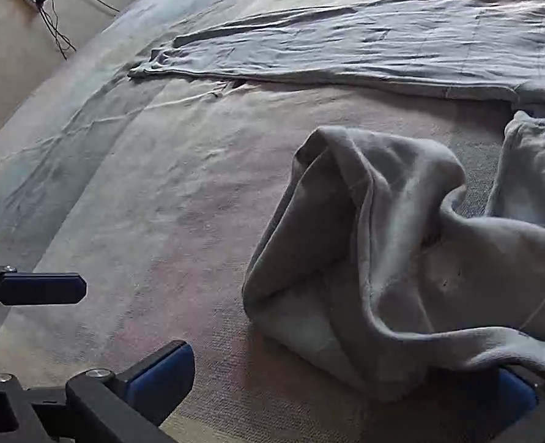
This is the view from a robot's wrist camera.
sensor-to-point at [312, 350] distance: 0.179 m
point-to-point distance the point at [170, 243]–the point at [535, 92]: 0.237 m
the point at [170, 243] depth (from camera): 0.298 m
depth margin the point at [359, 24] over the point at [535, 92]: 0.206 m
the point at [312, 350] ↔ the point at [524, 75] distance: 0.206 m
